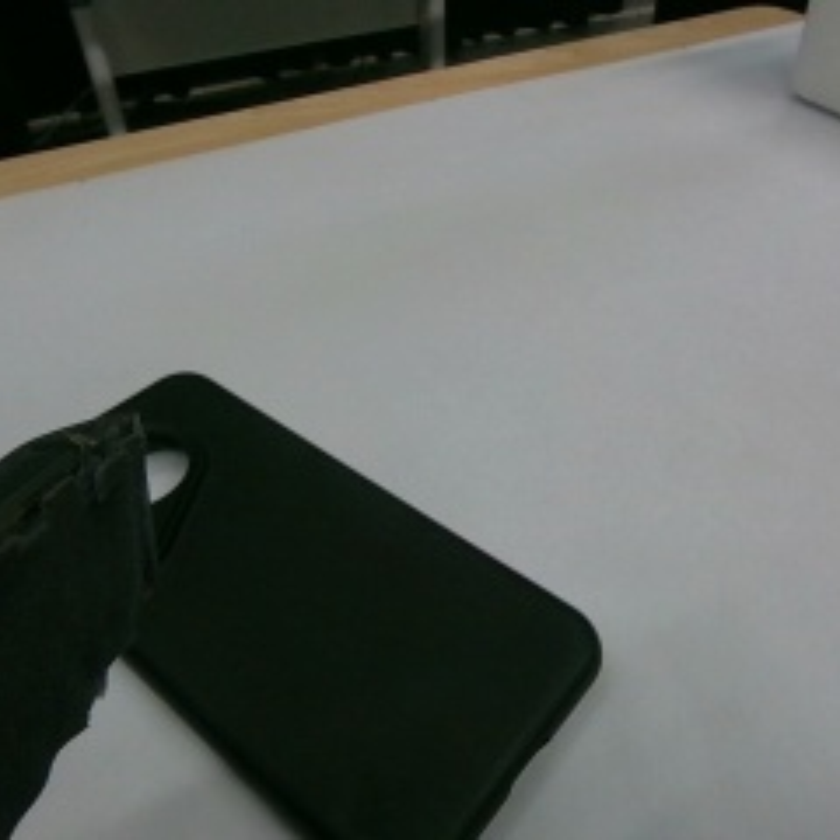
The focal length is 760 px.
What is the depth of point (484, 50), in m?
2.31
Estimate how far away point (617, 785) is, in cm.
16.2
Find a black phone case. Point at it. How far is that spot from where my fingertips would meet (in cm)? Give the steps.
Where the fingertips would meet: at (517, 464), depth ≈ 11.2 cm
Black phone case: at (379, 670), depth ≈ 17.1 cm
Forward = object depth - fingertip depth = 17.1 - 11.2 = 5.9 cm
Right of the fingertips ≈ -2.5 cm
Down from the fingertips ≈ 5.0 cm
Straight-line distance = sqrt(forward^2 + right^2 + down^2) = sqrt(5.9^2 + (-2.5)^2 + 5.0^2) = 8.1 cm
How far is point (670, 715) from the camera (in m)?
0.17
